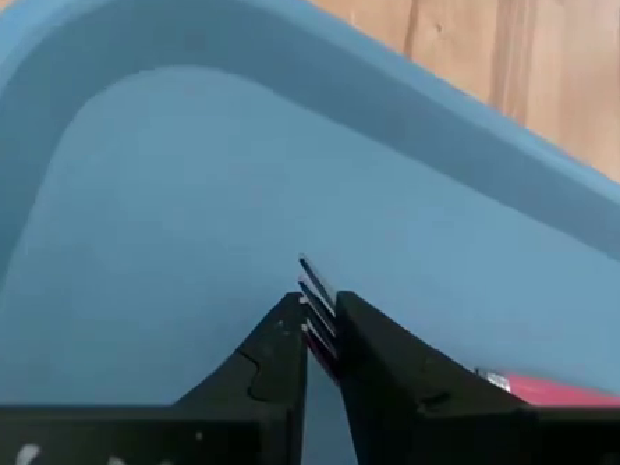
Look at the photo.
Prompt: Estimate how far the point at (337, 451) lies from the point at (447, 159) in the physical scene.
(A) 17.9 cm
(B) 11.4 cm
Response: (B) 11.4 cm

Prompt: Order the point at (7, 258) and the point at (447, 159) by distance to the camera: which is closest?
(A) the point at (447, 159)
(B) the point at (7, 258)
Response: (B) the point at (7, 258)

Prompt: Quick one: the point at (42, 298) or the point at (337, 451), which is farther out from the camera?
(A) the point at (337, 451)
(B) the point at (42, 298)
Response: (A) the point at (337, 451)

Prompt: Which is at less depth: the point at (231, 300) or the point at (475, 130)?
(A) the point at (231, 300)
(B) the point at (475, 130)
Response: (A) the point at (231, 300)

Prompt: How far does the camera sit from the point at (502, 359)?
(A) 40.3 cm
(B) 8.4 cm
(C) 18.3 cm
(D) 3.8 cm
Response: (C) 18.3 cm

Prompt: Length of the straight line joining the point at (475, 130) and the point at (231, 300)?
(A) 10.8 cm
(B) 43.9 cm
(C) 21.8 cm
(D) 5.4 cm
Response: (A) 10.8 cm

